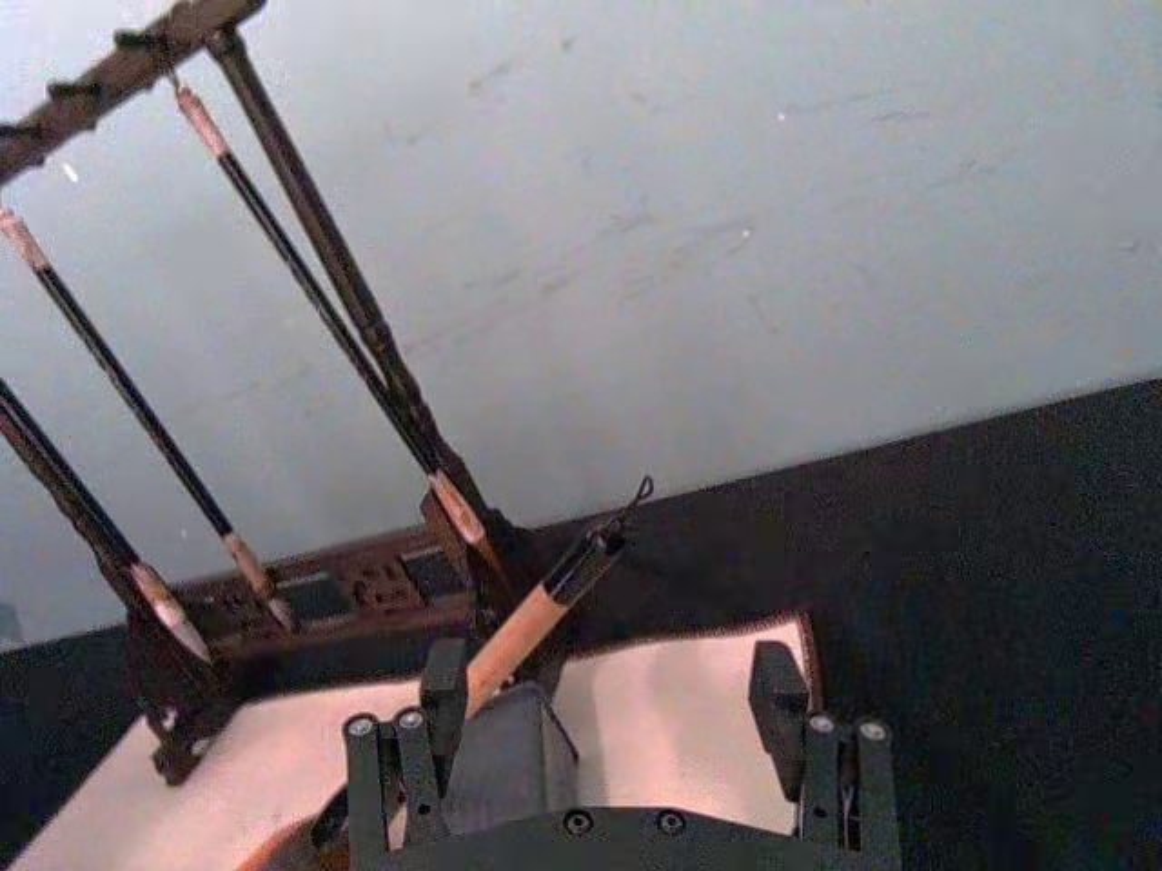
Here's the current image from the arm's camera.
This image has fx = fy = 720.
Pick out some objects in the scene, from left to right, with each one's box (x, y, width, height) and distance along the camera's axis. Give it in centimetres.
white paper sheet: [11, 621, 793, 250], 32.1 cm
gray box: [443, 682, 134, 153], 28.1 cm

